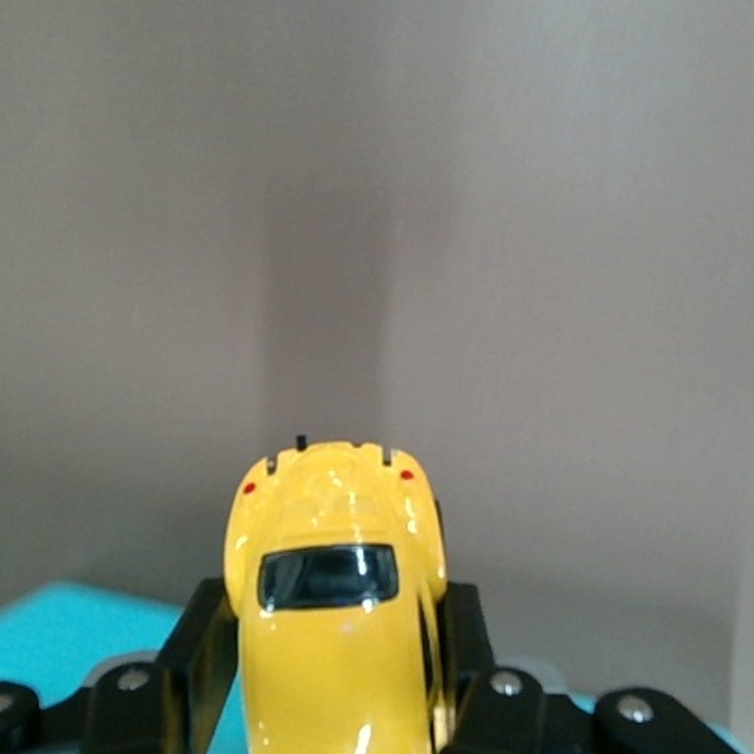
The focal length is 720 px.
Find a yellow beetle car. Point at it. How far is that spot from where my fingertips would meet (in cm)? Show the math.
Where the fingertips would meet: pixel (342, 623), depth: about 16.4 cm
Yellow beetle car: pixel (334, 540), depth: about 14.2 cm
Forward = object depth - fingertip depth = 14.2 - 16.4 = -2.2 cm
Right of the fingertips: about 0.0 cm
Down from the fingertips: about -2.5 cm
Distance = sqrt(forward^2 + right^2 + down^2) = sqrt((-2.2)^2 + 0.0^2 + (-2.5)^2) = 3.3 cm
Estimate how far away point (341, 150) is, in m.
0.283
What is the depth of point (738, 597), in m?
0.293
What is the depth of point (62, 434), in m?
0.297
